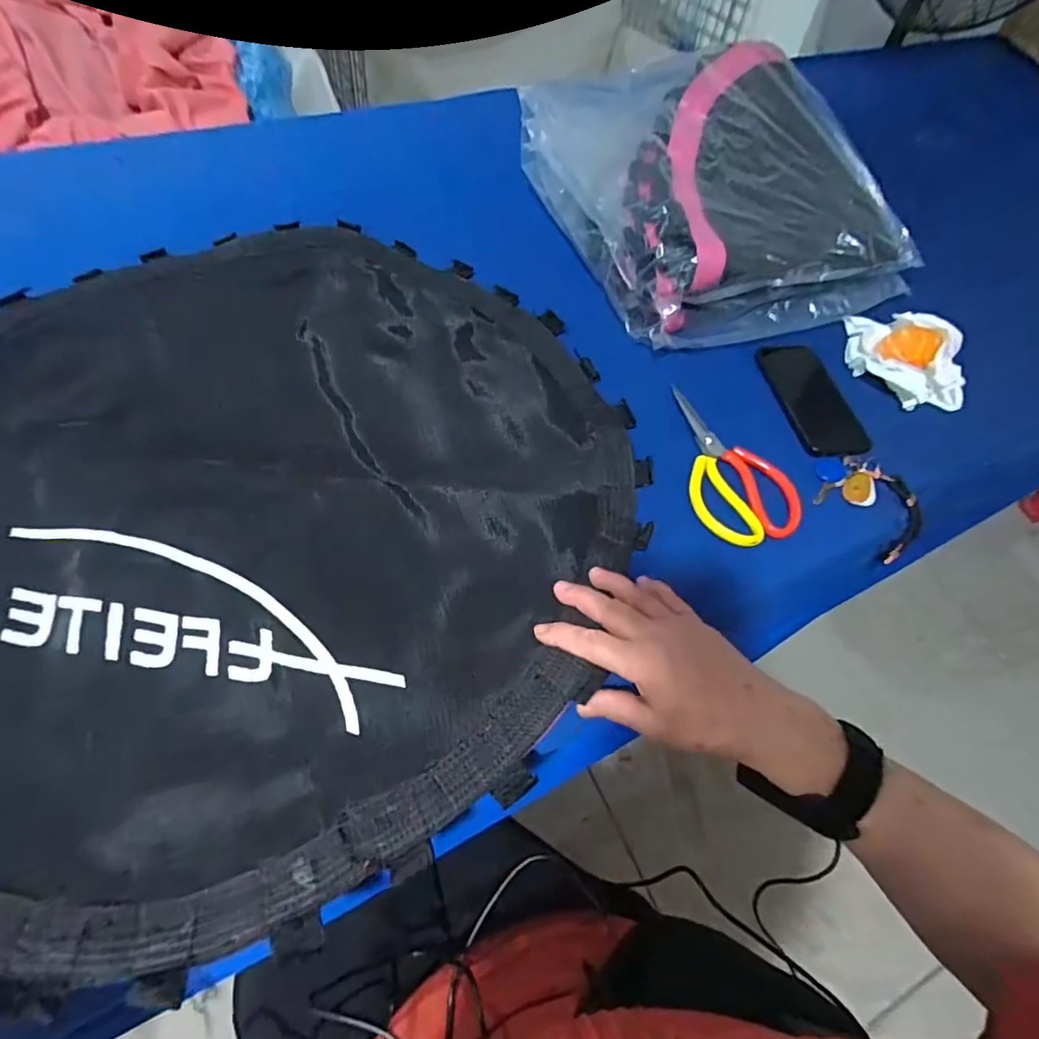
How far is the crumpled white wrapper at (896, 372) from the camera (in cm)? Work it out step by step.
Endpoints: (846, 365), (960, 365)
Actual span ≈ 13.8 cm
Span in pixels = 960 - 846 = 114 px
Focal length ≈ 550 px
Depth = focal length · actual span / span in pixels = 550 · 13.8 / 114 = 66.6 cm
